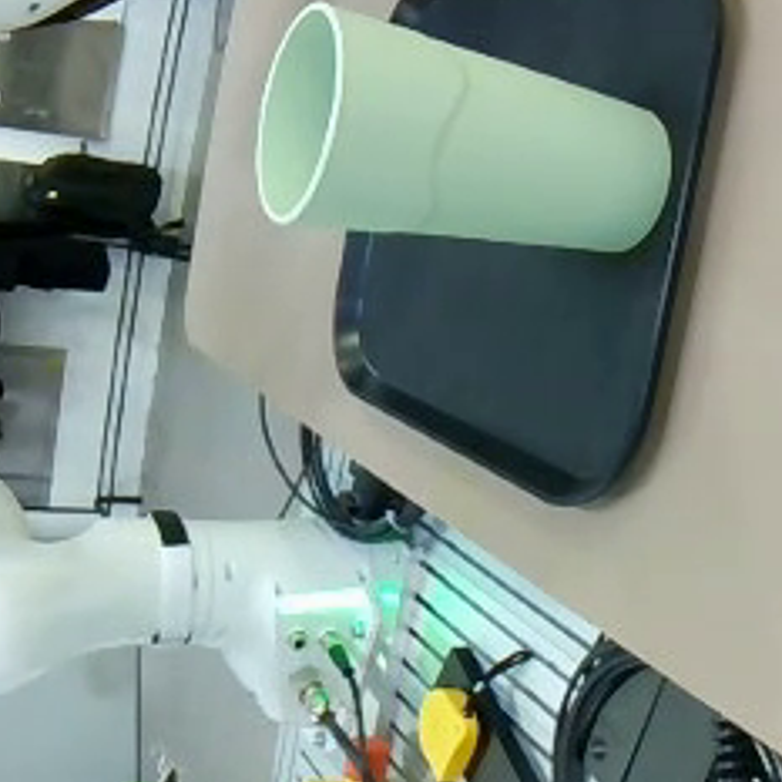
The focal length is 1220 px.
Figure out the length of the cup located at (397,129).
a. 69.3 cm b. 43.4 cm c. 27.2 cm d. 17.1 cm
d. 17.1 cm
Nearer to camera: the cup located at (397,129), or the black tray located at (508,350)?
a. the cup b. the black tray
a. the cup
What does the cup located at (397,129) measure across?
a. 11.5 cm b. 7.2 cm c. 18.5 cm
b. 7.2 cm
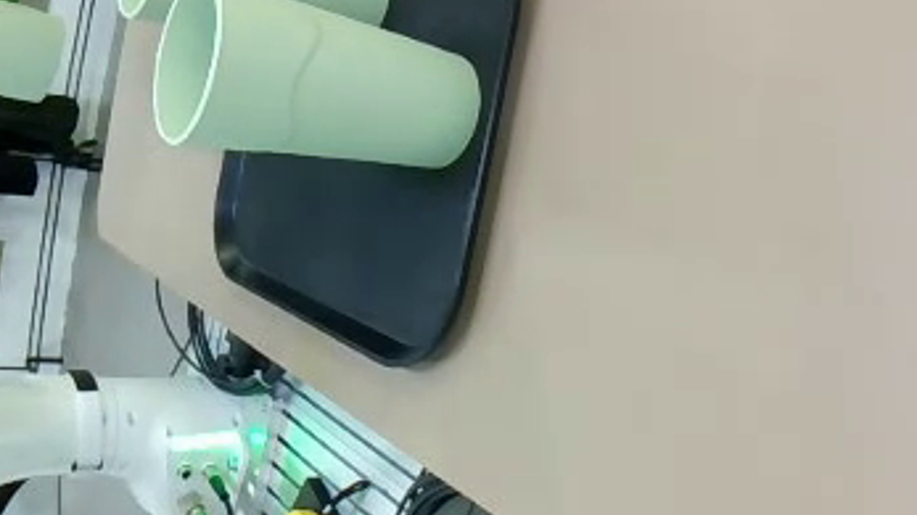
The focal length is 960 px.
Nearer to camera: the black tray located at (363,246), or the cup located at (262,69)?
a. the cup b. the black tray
a. the cup
